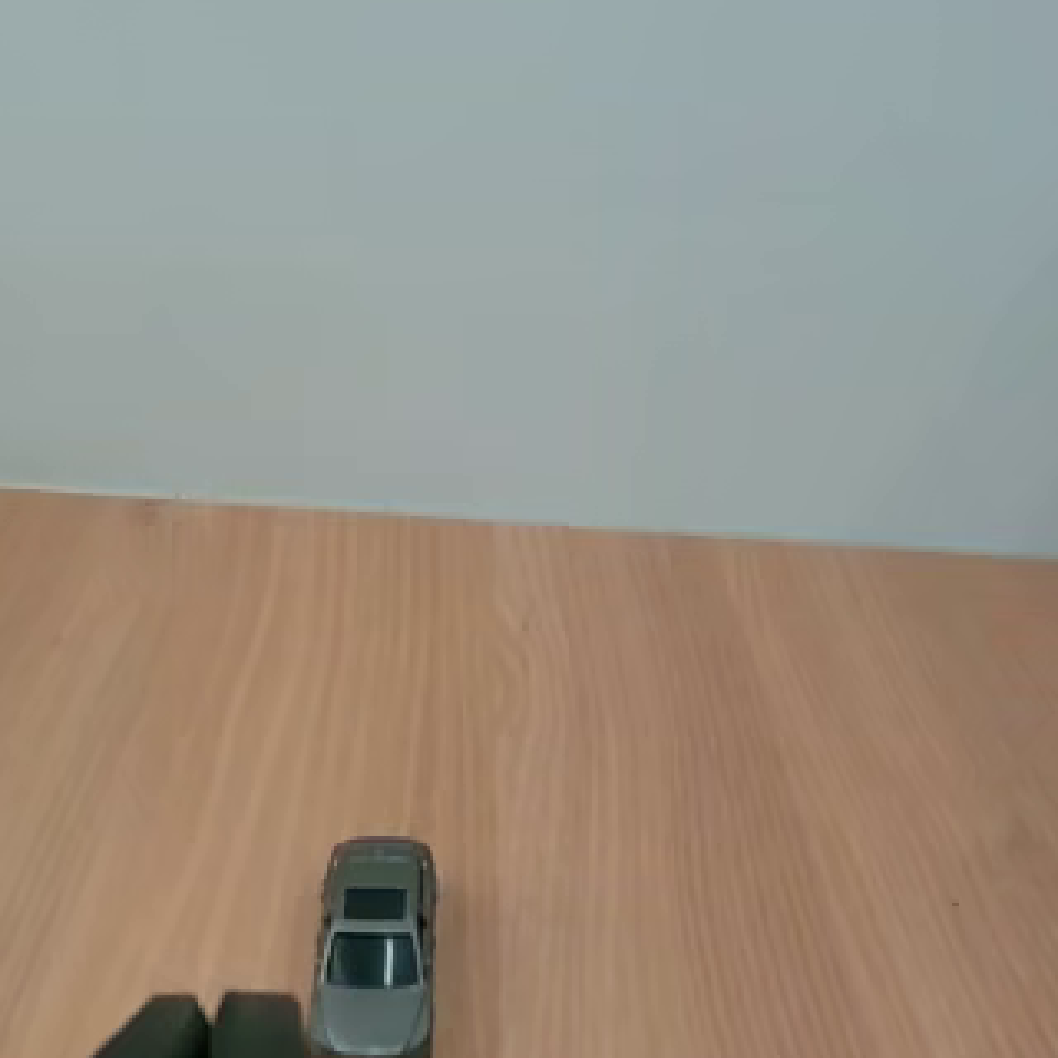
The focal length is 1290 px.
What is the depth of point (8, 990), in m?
0.29
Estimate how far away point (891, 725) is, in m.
0.39
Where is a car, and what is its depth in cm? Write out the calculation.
Position in the image: (368, 1029)
Opposite edges: (314, 960), (430, 965)
Apparent size = sqrt((430 - 314)**2 + (965 - 960)**2) = 116 px
Real size ~ 2.5 cm
Depth = focal length * real size / apparent size = 1290 * 2.5 / 116 = 27.8 cm
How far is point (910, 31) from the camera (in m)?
0.38
